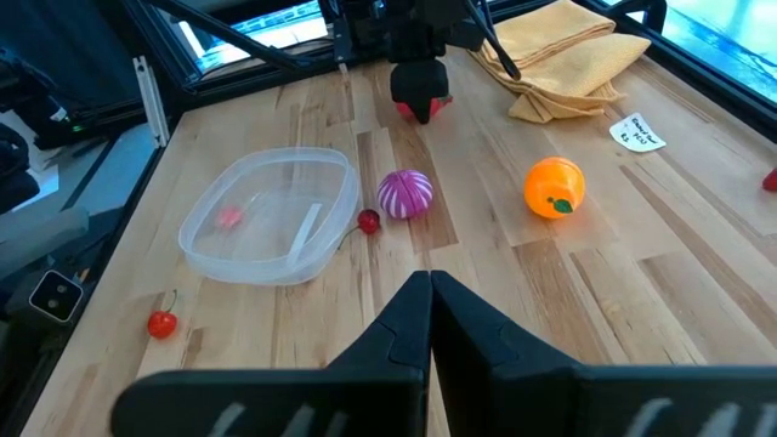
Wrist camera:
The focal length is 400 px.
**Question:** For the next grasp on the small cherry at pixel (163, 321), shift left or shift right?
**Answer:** Should be left.

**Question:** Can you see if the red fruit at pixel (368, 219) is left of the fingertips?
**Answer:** yes

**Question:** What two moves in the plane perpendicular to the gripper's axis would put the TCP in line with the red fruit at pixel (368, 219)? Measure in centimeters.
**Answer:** You'd move 3.9 cm to the left and 8.6 cm down.

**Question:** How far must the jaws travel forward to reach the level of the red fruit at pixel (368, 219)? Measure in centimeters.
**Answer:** About 28.4 cm along the axis.

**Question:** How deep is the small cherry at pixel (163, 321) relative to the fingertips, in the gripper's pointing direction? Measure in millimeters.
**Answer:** The small cherry at pixel (163, 321): 213 mm.

